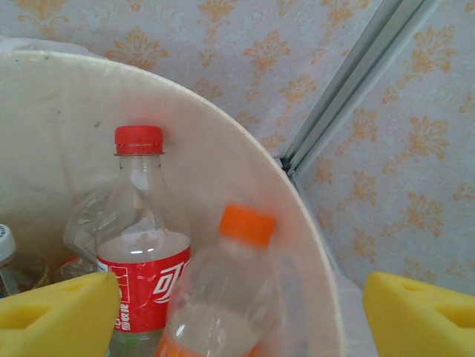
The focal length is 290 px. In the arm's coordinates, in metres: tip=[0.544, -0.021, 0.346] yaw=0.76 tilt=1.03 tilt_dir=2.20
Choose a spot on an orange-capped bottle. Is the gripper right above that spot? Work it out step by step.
Orange-capped bottle: at (208, 321)
Going straight down, the gripper lands at: (209, 316)
Error right in the picture ≈ -0.001 m
Error up in the picture ≈ -0.002 m
Picture right, in the arm's axes = (cos(yaw), sin(yaw)) = (cos(0.76), sin(0.76)) = (0.725, 0.689)
Picture up, in the arm's axes = (-sin(yaw), cos(yaw)) = (-0.689, 0.725)
Move = error right × picture right + error up × picture up = -0.001 × (0.725, 0.689) + (-0.002) × (-0.689, 0.725) = (0.001, -0.002) m
Target = tip + move = (0.544, -0.021) + (0.001, -0.002) = (0.545, -0.023) m
Distance to move = √(0.001² + (-0.002)²) = 0.002 m
Lined up (within 0.02 m)? 0.002 < 0.02, so yes
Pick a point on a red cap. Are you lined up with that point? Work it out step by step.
Red cap: at (134, 139)
Going straight down, the gripper lands at: (209, 316)
Error right in the picture ≈ -0.055 m
Error up in the picture ≈ 0.095 m
Picture right, in the arm's axes = (cos(yaw), sin(yaw)) = (cos(0.76), sin(0.76)) = (0.725, 0.689)
Picture up, in the arm's axes = (-sin(yaw), cos(yaw)) = (-0.689, 0.725)
Move = error right × picture right + error up × picture up = -0.055 × (0.725, 0.689) + 0.095 × (-0.689, 0.725) = (-0.105, 0.031) m
Target = tip + move = (0.544, -0.021) + (-0.105, 0.031) = (0.439, 0.010) m
Distance to move = √((-0.105)² + 0.031²) = 0.109 m
Lined up (within 0.02 m)? 0.109 ≥ 0.02, so no
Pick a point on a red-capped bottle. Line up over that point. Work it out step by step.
Red-capped bottle: at (142, 241)
Going straight down, the gripper lands at: (209, 316)
Error right in the picture ≈ -0.044 m
Error up in the picture ≈ 0.043 m
Picture right, in the arm's axes = (cos(yaw), sin(yaw)) = (cos(0.76), sin(0.76)) = (0.725, 0.689)
Picture up, in the arm's axes = (-sin(yaw), cos(yaw)) = (-0.689, 0.725)
Move = error right × picture right + error up × picture up = -0.044 × (0.725, 0.689) + 0.043 × (-0.689, 0.725) = (-0.062, 0.001) m
Target = tip + move = (0.544, -0.021) + (-0.062, 0.001) = (0.482, -0.020) m
Distance to move = √((-0.062)² + 0.001²) = 0.062 m
Lined up to begin with (within 0.02 m)? 0.062 ≥ 0.02, so no
